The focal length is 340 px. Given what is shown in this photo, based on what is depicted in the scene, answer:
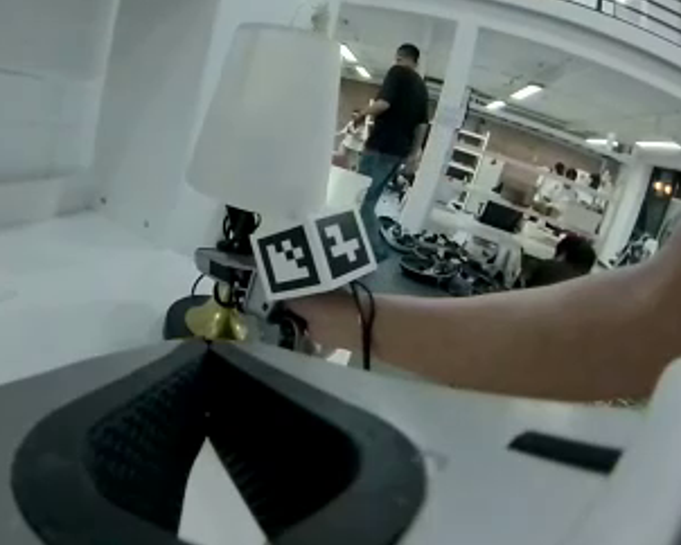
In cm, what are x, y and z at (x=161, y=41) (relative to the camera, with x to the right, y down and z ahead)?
(-28.2, -39.0, 43.0)

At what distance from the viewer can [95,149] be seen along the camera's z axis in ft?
1.750

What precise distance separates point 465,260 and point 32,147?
3.597 metres

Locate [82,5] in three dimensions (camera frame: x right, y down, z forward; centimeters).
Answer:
(-41.3, -45.1, 34.1)

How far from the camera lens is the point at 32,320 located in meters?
0.305

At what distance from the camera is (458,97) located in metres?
3.521

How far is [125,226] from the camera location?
584 millimetres

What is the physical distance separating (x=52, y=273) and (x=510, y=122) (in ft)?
20.527

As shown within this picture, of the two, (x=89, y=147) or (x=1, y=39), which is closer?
(x=1, y=39)

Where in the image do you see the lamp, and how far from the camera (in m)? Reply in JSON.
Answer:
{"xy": [267, 118], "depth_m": 0.278}

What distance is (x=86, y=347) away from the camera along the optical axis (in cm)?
32.6

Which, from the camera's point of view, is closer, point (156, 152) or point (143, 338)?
point (143, 338)

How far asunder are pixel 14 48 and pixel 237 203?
0.462 m

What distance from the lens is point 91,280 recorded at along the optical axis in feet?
1.364

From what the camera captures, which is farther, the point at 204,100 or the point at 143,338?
the point at 204,100

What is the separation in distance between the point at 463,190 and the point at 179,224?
4.765 m

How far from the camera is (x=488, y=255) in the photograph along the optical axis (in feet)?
13.631

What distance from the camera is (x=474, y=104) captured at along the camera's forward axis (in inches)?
205.14
